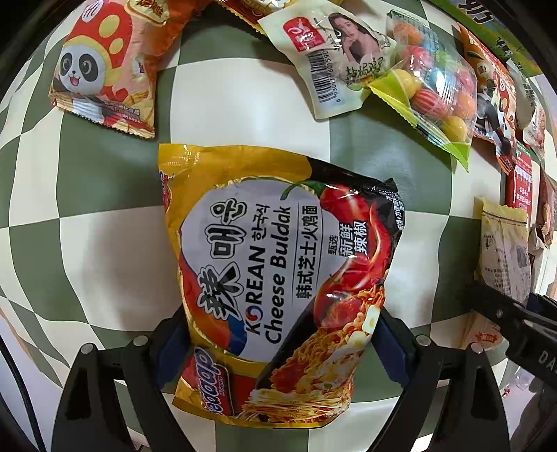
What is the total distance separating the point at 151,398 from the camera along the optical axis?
0.128 feet
